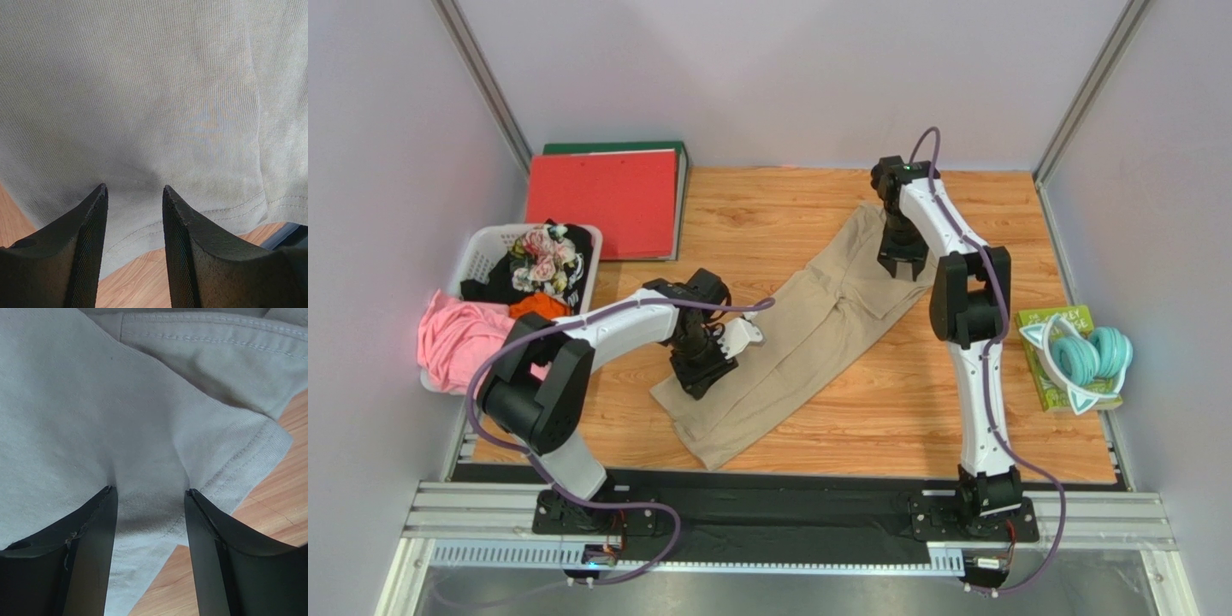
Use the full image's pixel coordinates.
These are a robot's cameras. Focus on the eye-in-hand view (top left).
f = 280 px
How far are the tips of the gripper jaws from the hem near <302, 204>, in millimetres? approx 120 mm
